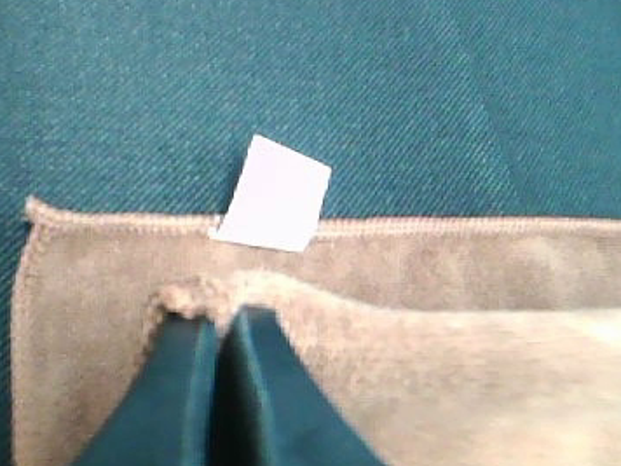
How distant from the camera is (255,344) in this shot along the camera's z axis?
104 mm

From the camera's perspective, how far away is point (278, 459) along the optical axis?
0.082 meters

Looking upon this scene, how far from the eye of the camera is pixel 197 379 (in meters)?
0.096

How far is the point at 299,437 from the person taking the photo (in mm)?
87

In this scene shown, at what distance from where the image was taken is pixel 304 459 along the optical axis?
0.271 feet

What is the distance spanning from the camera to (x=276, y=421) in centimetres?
8.9
